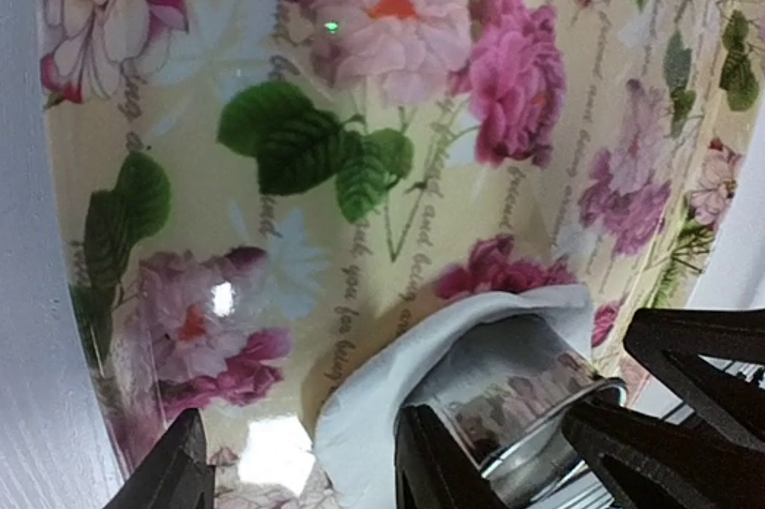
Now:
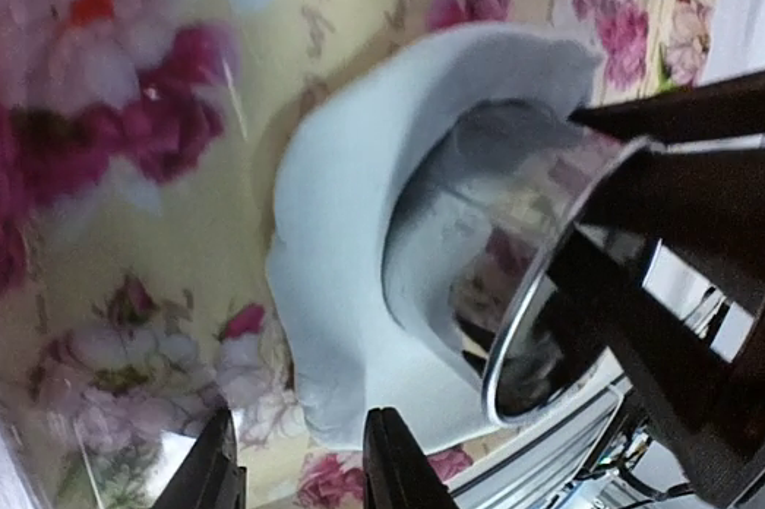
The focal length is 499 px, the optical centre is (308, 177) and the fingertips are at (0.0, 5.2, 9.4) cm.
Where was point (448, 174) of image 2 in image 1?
[440, 384]
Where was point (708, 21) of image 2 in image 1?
[737, 168]
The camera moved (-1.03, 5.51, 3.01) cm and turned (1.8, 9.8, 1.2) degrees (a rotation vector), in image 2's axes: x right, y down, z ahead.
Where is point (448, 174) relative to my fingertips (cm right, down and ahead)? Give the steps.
In image 1: (440, 384)
Lens distortion: too large to triangulate
Estimated depth ≈ 8.4 cm
Right of the camera = (x - centre x) × depth / focal length = (448 - 308) × 8.4 / 499 = 2.4 cm
Down from the camera = (y - centre y) × depth / focal length = (174 - 177) × 8.4 / 499 = -0.1 cm
From the fingertips = (right, down, depth) - fingertips = (2.4, -0.1, 8.4) - (0.0, 5.2, 9.4) = (2.4, -5.3, -1.0) cm
Between the fingers? no
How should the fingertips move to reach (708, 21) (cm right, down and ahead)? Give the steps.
In image 1: (737, 168)
Lens distortion: too large to triangulate
Estimated depth ≈ 13.5 cm
Right of the camera ≈ 14.6 cm
Down from the camera ≈ -5.7 cm
From the fingertips = (right, down, depth) - fingertips = (14.6, -5.7, 13.5) - (0.0, 5.2, 9.4) = (14.6, -10.9, 4.1) cm
Between the fingers? no
